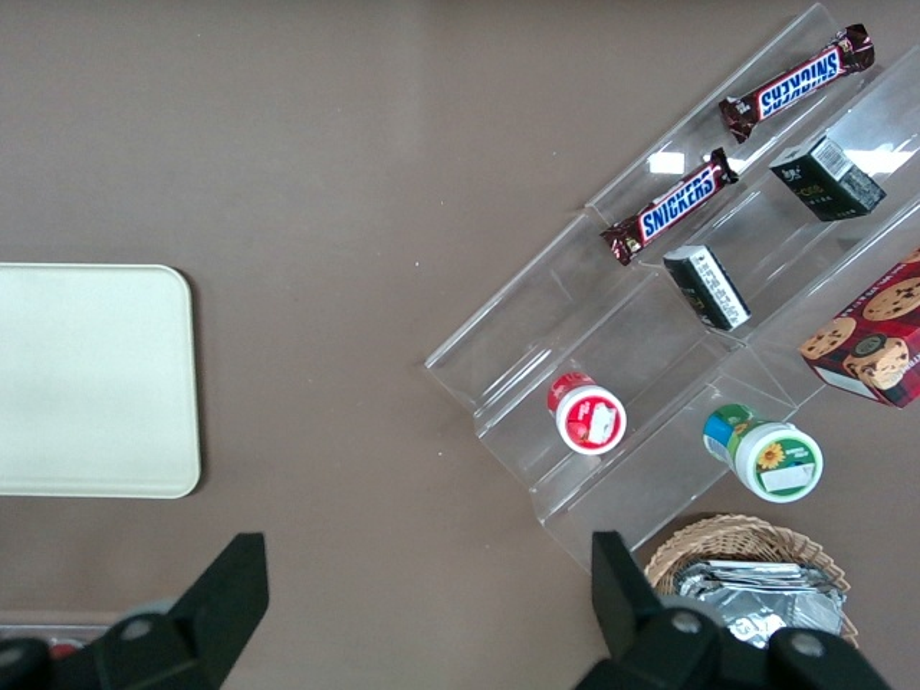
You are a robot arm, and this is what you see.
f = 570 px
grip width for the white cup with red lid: 1.8 inches
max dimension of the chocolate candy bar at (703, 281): 3.1 inches
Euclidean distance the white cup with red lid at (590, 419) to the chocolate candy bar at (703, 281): 5.6 inches
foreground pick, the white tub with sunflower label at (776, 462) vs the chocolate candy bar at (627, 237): The white tub with sunflower label
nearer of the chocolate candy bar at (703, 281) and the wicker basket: The chocolate candy bar
